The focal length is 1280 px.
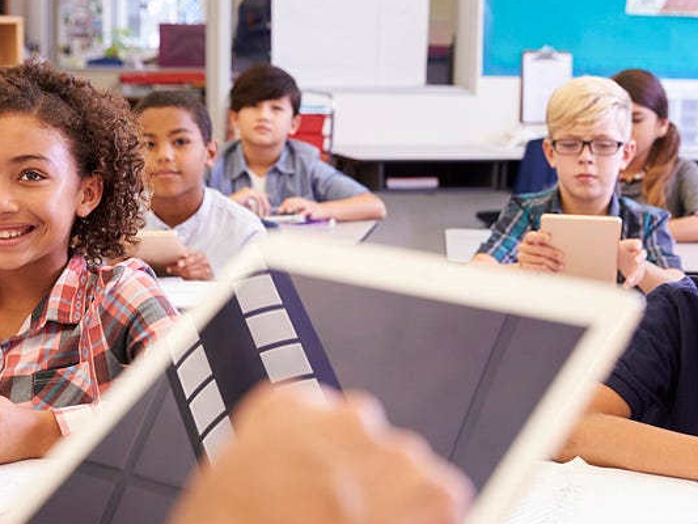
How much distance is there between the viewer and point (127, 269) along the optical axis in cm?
202

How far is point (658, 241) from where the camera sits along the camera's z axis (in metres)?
3.35

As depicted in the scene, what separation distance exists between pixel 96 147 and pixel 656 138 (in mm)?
2879

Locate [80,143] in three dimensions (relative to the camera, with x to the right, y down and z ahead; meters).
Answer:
(-0.43, -0.19, 2.06)

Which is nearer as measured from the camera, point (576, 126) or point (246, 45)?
point (576, 126)

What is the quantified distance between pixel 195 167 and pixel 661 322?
2074 mm

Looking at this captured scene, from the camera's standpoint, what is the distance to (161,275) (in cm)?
337

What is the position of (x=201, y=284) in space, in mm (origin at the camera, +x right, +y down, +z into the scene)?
(-352, 55, 3063)

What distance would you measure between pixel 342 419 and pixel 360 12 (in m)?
6.51

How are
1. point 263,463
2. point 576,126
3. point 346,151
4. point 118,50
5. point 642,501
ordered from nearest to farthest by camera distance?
point 263,463 < point 642,501 < point 576,126 < point 346,151 < point 118,50

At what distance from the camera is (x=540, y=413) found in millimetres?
525

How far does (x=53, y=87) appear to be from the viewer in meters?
2.08

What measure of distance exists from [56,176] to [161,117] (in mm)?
1883

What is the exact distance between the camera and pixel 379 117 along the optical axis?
675 cm

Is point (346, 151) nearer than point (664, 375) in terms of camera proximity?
No

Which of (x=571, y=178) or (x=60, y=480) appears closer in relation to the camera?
(x=60, y=480)

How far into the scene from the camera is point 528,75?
22.4 ft

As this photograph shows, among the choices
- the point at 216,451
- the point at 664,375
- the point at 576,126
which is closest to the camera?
the point at 216,451

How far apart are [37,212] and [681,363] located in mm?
1025

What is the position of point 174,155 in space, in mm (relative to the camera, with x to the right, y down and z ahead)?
(-512, -313, 3803)

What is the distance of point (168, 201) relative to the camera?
3.81 meters

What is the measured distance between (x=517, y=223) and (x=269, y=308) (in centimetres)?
286

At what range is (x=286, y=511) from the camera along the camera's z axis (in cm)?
37
